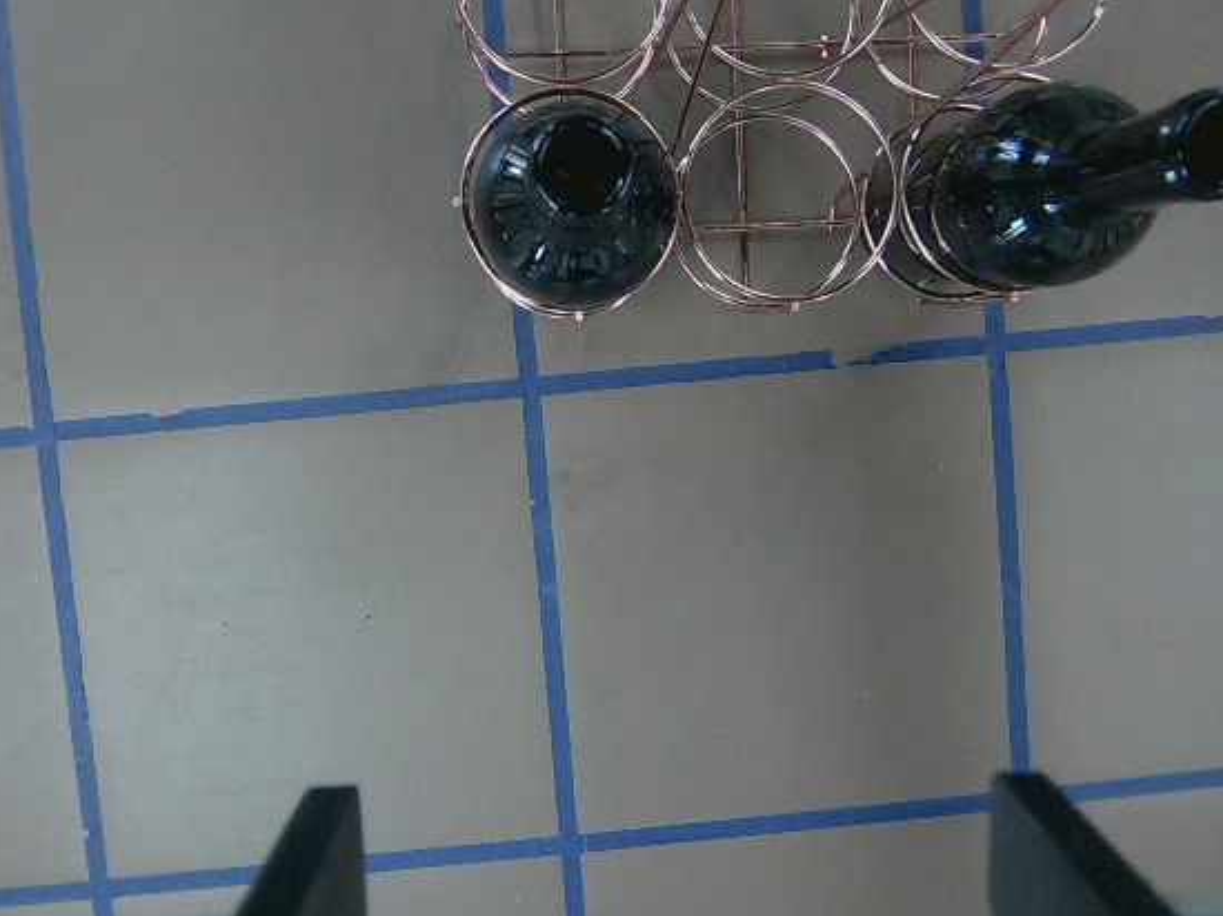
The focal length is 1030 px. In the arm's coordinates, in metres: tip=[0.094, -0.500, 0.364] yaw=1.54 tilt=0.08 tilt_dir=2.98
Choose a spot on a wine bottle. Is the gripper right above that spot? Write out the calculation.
Wine bottle: at (1043, 187)
Spot straight below the gripper: (611, 529)
Error right in the image ≈ 0.140 m
Error up in the image ≈ 0.133 m
Image right, in the arm's axes = (cos(yaw), sin(yaw)) = (cos(1.54), sin(1.54)) = (0.031, 1.000)
Image up, in the arm's axes = (-sin(yaw), cos(yaw)) = (-1.000, 0.031)
Move = error right · image right + error up · image up = 0.140 · (0.031, 1.000) + 0.133 · (-1.000, 0.031) = (-0.129, 0.144) m
Goal = tip + move = (0.094, -0.500) + (-0.129, 0.144) = (-0.035, -0.356) m
Length of the move = √((-0.129)² + 0.144²) = 0.193 m
Lined up (within 0.02 m)? 0.193 ≥ 0.02, so no
